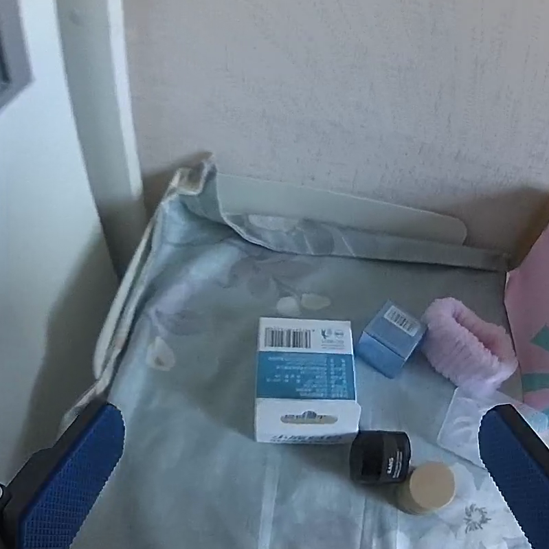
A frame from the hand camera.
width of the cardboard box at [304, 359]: 6.8cm
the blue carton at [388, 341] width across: 4.0cm
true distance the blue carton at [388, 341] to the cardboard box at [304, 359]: 7.1cm
